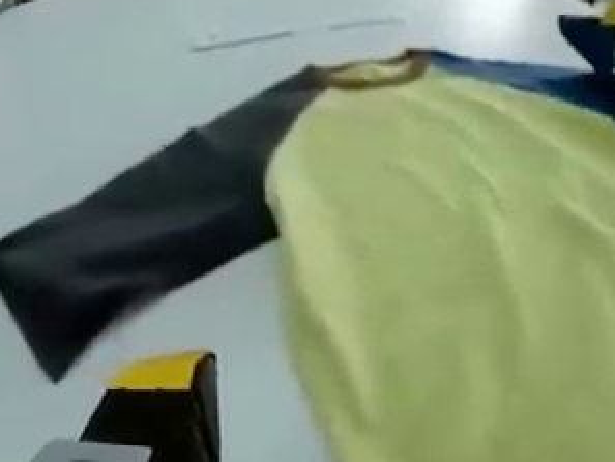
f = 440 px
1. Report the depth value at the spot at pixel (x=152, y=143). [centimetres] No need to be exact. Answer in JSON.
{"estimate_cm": 36}
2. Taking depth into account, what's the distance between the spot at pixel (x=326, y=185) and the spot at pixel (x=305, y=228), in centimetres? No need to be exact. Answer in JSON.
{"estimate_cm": 4}
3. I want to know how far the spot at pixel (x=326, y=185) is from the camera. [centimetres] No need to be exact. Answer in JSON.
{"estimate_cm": 31}
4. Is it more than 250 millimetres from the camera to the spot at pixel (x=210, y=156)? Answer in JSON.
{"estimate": true}
